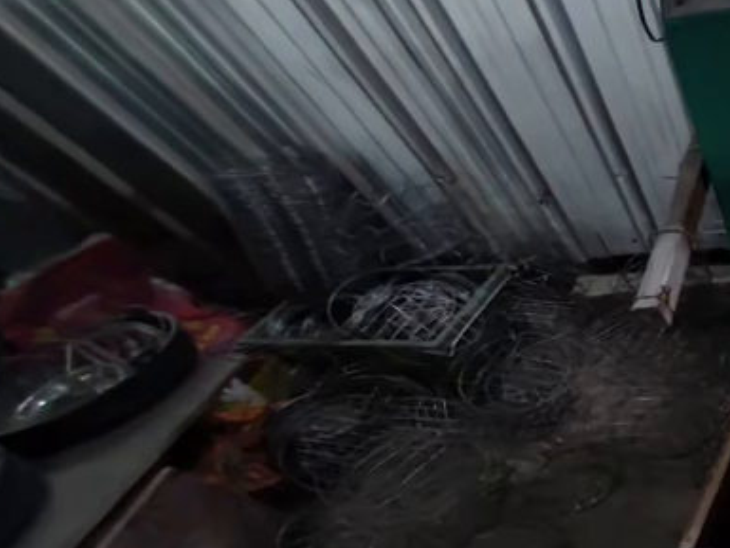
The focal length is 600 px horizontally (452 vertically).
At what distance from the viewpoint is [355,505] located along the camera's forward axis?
1372 mm

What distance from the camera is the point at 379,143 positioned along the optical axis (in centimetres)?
159.2

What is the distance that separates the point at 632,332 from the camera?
4.281ft

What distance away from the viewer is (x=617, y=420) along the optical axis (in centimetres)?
123.5

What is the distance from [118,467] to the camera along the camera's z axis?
4.870 feet

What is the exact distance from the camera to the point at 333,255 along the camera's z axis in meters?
1.646

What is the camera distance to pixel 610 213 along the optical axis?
1.427 m

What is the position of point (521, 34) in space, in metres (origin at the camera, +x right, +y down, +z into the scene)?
(0.268, -0.587, 1.207)

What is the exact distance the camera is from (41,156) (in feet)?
7.097

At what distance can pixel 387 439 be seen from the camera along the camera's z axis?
1.414m
